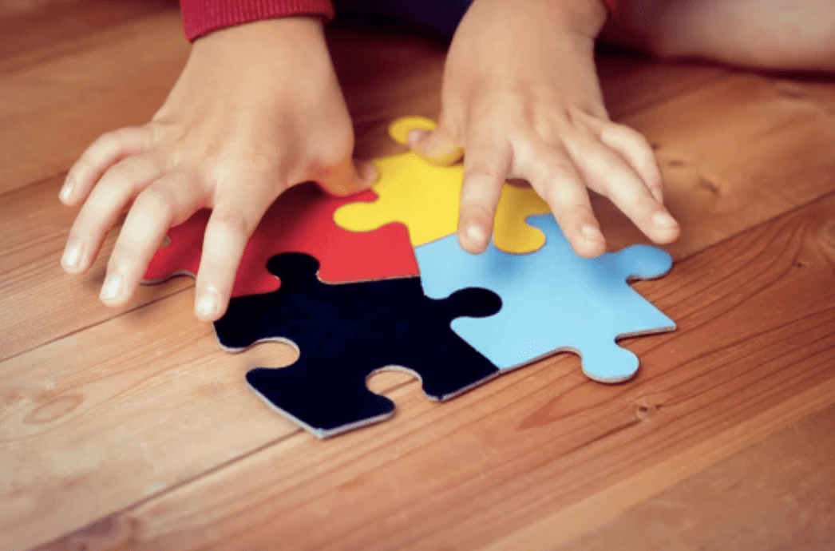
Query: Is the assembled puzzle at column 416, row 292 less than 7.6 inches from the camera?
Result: no
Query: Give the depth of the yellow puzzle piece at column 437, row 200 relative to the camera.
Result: 19.5 inches
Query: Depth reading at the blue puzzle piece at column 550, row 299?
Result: 17.8 inches
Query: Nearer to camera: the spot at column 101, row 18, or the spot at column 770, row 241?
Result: the spot at column 770, row 241
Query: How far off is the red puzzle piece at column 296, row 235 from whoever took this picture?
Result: 18.9 inches
